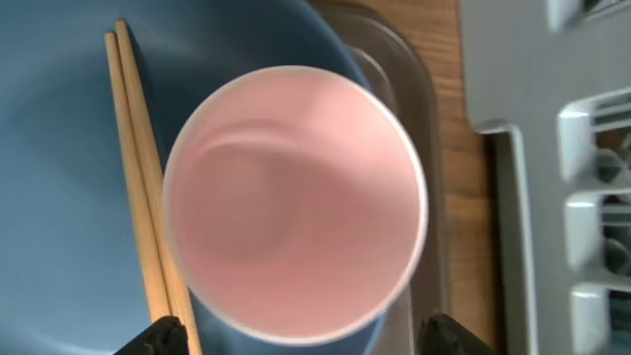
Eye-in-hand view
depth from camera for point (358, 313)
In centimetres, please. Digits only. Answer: 13.0
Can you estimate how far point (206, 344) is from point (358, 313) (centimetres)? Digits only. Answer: 9.2
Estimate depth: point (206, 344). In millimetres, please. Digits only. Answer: 192
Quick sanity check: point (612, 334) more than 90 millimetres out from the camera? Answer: Yes
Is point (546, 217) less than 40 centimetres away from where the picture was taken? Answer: Yes
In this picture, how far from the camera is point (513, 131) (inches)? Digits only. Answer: 9.1
